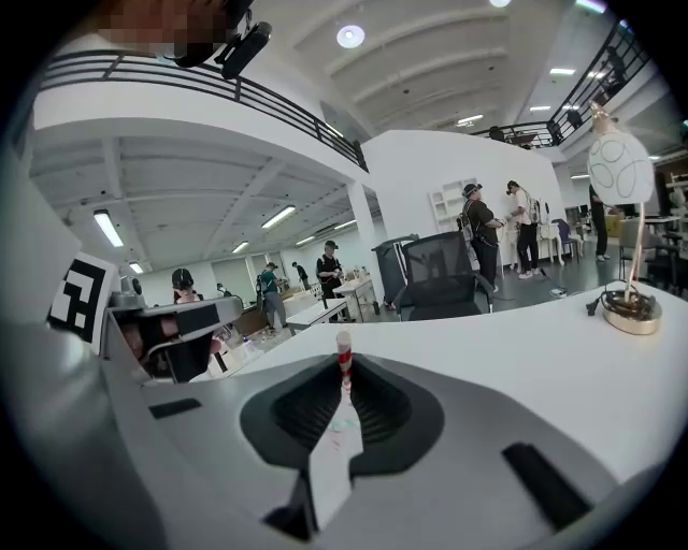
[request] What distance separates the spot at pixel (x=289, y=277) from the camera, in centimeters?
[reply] The spot at pixel (x=289, y=277) sits about 680.2 cm away.
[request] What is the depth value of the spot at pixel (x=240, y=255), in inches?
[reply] Close to 220.1 in.
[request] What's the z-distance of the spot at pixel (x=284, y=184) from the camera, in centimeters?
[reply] 273.0 cm, roughly.
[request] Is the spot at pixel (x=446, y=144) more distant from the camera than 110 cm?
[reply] Yes.
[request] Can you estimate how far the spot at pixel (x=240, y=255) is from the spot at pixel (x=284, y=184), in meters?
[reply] It's about 4.215 m.
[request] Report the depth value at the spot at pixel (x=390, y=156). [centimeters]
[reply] The depth is 322.6 cm.
